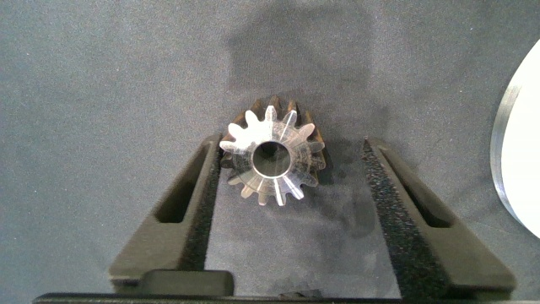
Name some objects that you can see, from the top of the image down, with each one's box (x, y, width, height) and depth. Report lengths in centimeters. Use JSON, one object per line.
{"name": "white round disc", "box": [491, 41, 49, 196], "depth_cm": 11.6}
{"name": "silver metal gear", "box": [219, 96, 107, 110], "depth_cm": 11.6}

